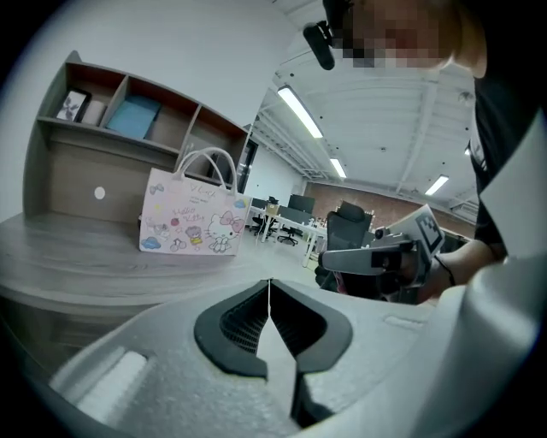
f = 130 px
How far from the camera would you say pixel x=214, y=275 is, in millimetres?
343
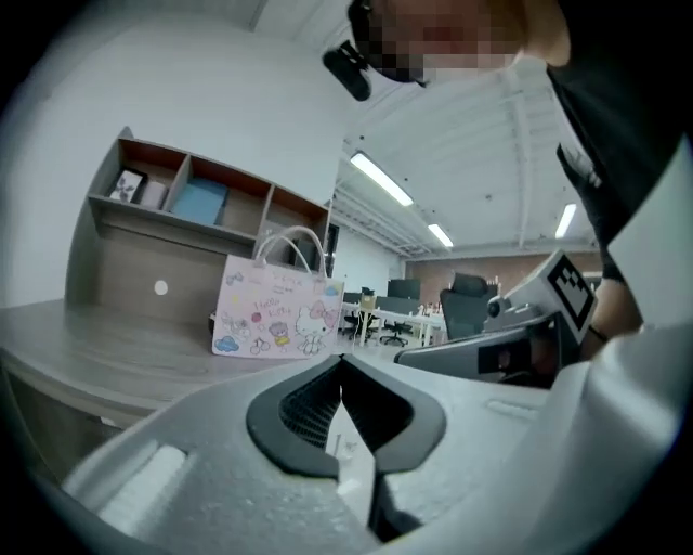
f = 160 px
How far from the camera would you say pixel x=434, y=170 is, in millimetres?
2011
